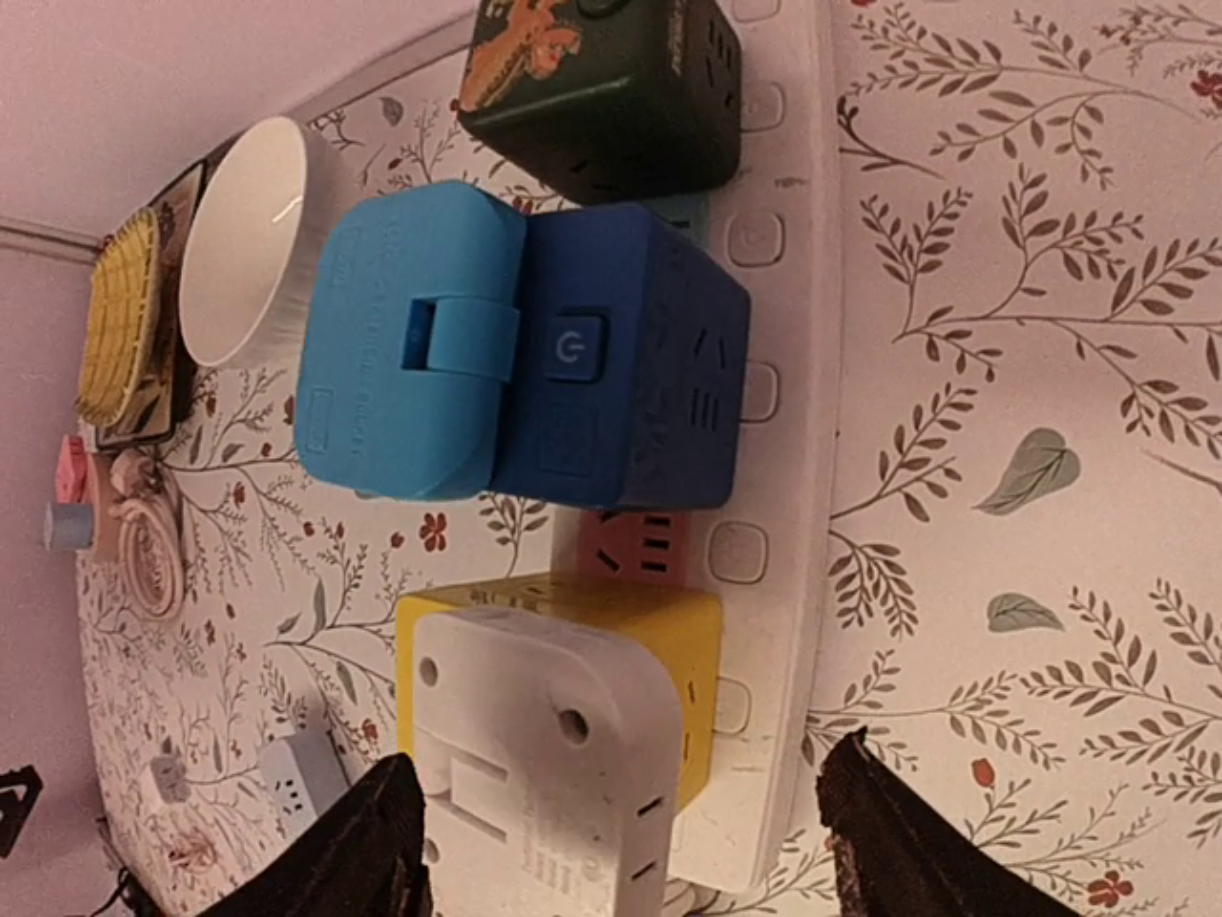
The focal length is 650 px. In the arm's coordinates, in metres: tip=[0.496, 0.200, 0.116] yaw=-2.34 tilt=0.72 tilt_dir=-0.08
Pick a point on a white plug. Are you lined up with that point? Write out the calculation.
White plug: pixel (547, 763)
Where the gripper would land if lowered vertically: (623, 788)
Offset right in the image ≈ -0.012 m
Offset up in the image ≈ 0.004 m
Image right, in the arm's axes = (cos(yaw), sin(yaw)) = (cos(-2.34), sin(-2.34)) = (-0.696, -0.718)
Image up, in the arm's axes = (-sin(yaw), cos(yaw)) = (0.718, -0.696)
Move = offset right × image right + offset up × image up = -0.012 × (-0.696, -0.718) + 0.004 × (0.718, -0.696) = (0.011, 0.006) m
New position = tip + move = (0.496, 0.200) + (0.011, 0.006) = (0.507, 0.206) m
Length of the move = √(0.011² + 0.006²) = 0.013 m
Lined up (within 0.02 m)? 0.013 < 0.02, so yes
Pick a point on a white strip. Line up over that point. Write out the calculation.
White strip: pixel (787, 478)
Where the gripper would land if lowered vertically: (623, 788)
Offset right in the image ≈ 0.007 m
Offset up in the image ≈ 0.052 m
Image right, in the arm's axes = (cos(yaw), sin(yaw)) = (cos(-2.34), sin(-2.34)) = (-0.696, -0.718)
Image up, in the arm's axes = (-sin(yaw), cos(yaw)) = (0.718, -0.696)
Move = offset right × image right + offset up × image up = 0.007 × (-0.696, -0.718) + 0.052 × (0.718, -0.696) = (0.032, -0.041) m
New position = tip + move = (0.496, 0.200) + (0.032, -0.041) = (0.528, 0.159) m
Length of the move = √(0.032² + (-0.041)²) = 0.052 m
Lined up before the move (within 0.02 m)? 0.052 ≥ 0.02, so no
